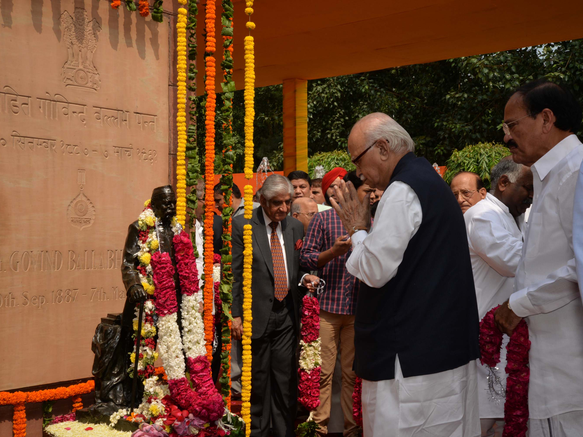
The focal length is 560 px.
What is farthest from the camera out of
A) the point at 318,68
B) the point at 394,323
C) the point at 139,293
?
the point at 318,68

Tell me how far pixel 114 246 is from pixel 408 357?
2.76 meters

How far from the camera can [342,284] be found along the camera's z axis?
188 inches

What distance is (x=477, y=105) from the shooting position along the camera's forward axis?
15.5 m

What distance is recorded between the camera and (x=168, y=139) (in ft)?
14.8

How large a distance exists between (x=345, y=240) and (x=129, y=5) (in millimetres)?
2328

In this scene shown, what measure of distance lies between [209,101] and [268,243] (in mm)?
1454

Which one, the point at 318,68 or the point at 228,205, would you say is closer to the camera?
the point at 228,205

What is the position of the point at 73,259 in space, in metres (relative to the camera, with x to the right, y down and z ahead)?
(-1.62, 0.30, 4.22)

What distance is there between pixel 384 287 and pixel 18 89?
2961 millimetres

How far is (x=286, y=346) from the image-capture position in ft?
15.5

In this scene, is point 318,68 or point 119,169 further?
point 318,68

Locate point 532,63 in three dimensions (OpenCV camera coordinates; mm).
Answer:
(6465, -4176, 14956)

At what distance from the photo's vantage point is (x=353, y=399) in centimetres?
463

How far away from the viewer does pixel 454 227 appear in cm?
254

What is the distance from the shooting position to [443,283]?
2.46 meters

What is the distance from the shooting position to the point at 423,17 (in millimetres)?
6233

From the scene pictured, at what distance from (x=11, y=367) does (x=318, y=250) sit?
2.47 metres

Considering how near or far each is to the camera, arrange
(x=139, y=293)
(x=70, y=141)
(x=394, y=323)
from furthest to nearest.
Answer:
(x=70, y=141)
(x=139, y=293)
(x=394, y=323)

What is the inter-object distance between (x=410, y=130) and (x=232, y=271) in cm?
1384

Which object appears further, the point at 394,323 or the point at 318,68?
the point at 318,68

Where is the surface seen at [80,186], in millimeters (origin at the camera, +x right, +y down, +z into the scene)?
(-1561, -240, 4209)

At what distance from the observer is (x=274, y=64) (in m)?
7.99
